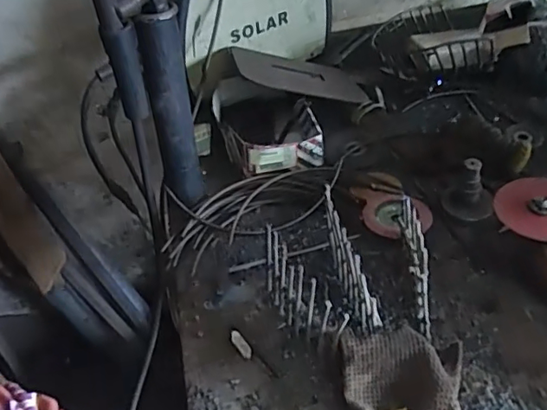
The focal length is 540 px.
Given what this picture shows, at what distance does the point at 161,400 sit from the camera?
1.282 metres

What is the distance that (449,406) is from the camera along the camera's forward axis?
0.495 metres

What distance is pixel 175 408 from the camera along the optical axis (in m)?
1.279

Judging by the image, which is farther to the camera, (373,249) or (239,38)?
(239,38)

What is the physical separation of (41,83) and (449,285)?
921 millimetres

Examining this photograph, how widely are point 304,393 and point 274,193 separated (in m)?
0.299

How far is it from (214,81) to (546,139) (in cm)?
54.6

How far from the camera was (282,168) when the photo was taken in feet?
2.605

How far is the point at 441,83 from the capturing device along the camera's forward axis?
895 mm

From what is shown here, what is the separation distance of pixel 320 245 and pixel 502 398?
264mm

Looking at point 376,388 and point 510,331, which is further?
point 510,331

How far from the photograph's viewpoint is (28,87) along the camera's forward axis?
113.1 centimetres

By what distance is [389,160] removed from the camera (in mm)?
801

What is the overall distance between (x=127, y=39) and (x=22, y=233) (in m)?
0.640

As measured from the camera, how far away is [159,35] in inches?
23.52

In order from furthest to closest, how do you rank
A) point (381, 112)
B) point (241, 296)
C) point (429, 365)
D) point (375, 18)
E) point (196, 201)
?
point (375, 18)
point (381, 112)
point (196, 201)
point (241, 296)
point (429, 365)

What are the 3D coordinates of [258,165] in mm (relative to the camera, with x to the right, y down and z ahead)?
(-22, -59, 786)

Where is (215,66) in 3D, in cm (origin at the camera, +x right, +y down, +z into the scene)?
(-9.9, -24.0, 90.7)

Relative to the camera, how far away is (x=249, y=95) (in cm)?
94.0

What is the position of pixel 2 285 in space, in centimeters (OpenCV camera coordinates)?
(-71.3, 20.5, 145.5)

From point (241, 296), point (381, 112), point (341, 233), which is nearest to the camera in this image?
point (341, 233)

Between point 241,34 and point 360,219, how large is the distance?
414 millimetres

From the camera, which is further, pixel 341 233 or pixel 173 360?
pixel 173 360
